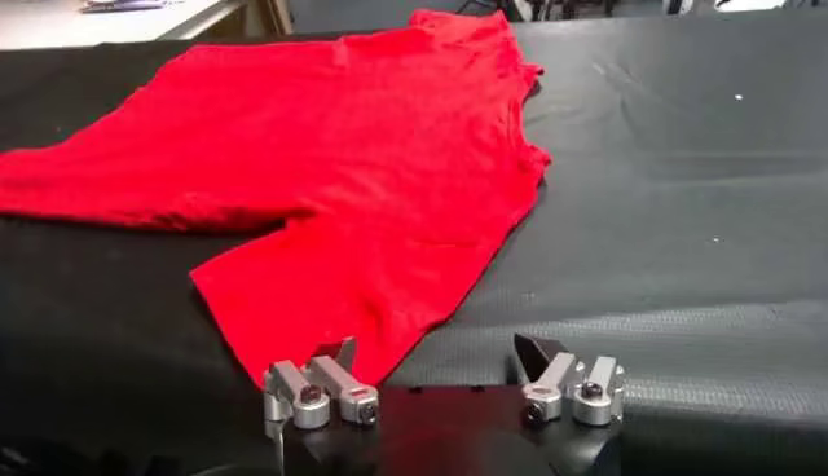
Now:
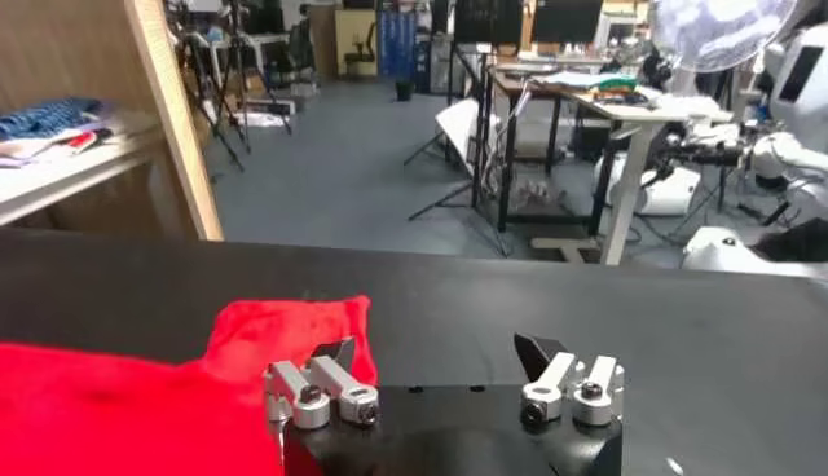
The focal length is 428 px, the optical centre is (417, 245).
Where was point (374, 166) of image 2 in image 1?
hidden
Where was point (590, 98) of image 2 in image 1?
out of view
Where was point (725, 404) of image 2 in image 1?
[790, 90]
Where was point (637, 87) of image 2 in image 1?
out of view
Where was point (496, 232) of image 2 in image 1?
hidden
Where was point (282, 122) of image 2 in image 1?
out of view
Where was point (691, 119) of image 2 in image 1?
out of view
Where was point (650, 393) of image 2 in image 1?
[732, 87]
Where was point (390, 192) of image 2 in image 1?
hidden
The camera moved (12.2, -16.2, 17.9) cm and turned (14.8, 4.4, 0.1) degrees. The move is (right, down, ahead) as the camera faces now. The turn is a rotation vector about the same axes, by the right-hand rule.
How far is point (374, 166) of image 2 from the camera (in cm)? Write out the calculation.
In image 1: hidden, so can't triangulate
Depth by eye ≈ 326.0 cm
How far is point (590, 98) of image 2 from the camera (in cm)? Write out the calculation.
In image 1: out of view, so can't triangulate
Depth by eye ≈ 142.4 cm
